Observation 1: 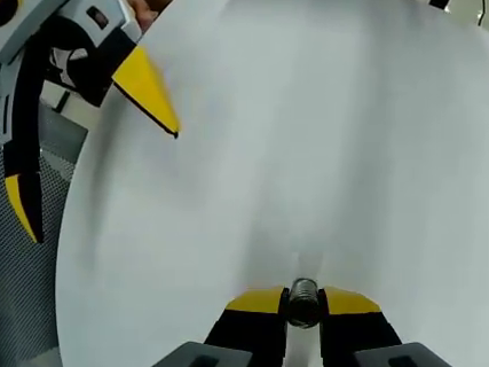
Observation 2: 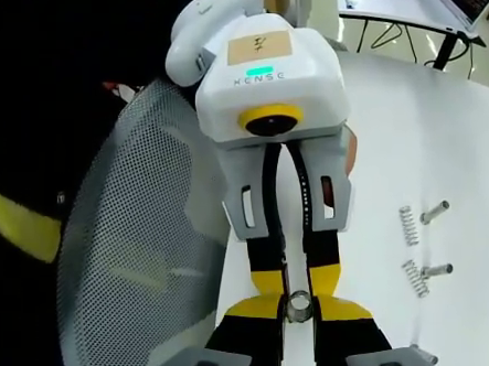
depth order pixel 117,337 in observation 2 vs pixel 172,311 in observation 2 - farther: pixel 172,311 in observation 2
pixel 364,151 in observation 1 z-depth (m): 0.160
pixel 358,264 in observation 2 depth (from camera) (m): 0.245
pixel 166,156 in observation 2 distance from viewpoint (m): 0.262
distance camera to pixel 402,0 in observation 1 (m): 0.204
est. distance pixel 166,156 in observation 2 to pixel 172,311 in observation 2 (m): 0.189
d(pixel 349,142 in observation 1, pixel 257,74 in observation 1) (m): 0.100
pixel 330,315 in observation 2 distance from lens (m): 0.080
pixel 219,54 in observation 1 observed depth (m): 0.220
